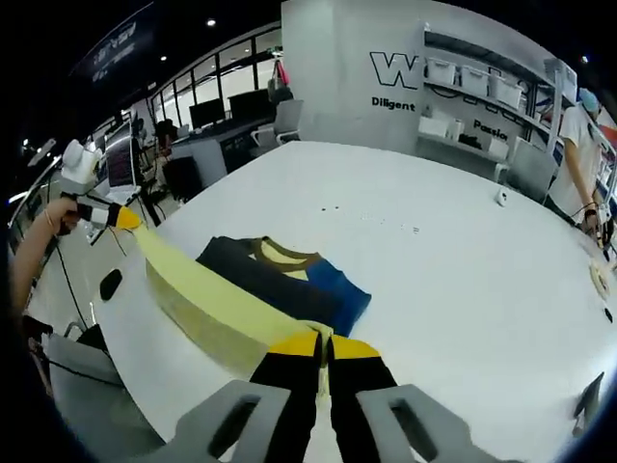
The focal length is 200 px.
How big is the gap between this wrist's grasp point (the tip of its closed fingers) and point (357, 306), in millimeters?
173

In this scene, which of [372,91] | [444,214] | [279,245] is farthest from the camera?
[372,91]

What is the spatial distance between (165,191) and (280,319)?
3378mm

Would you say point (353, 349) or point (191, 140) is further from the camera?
point (191, 140)

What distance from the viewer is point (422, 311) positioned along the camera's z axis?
285mm

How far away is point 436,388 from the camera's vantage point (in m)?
0.188

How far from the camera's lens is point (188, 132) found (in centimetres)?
241.5

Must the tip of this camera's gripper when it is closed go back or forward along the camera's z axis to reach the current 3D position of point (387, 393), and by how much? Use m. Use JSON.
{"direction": "back", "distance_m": 0.073}

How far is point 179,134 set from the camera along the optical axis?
2419 mm

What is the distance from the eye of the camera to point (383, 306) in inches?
11.78

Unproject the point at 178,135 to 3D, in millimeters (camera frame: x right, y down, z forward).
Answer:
(-2375, -1777, 2427)

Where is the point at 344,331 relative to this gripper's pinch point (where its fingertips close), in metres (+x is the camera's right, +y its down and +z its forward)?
(0.021, 0.068, 0.133)

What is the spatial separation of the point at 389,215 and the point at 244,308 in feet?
1.364

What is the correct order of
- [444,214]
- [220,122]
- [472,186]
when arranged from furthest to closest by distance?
[220,122], [472,186], [444,214]

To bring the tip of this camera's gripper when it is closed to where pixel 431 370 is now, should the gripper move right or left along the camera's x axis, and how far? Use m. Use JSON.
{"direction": "right", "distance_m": 0.142}

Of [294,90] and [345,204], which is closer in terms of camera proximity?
[345,204]

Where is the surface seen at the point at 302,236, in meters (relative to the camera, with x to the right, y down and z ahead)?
(-0.040, -0.011, 0.429)

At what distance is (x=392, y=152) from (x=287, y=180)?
54.7 centimetres

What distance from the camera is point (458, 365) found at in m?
0.206

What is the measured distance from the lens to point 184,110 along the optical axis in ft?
11.299

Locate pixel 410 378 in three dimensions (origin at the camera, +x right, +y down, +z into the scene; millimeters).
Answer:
(119, 183, 207)

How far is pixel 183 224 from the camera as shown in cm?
49.6

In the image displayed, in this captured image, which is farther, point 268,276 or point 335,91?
point 335,91

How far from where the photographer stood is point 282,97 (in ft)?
6.582

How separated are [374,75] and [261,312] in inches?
106.43

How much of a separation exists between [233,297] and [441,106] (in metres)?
2.668

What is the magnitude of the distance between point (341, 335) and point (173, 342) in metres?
0.281
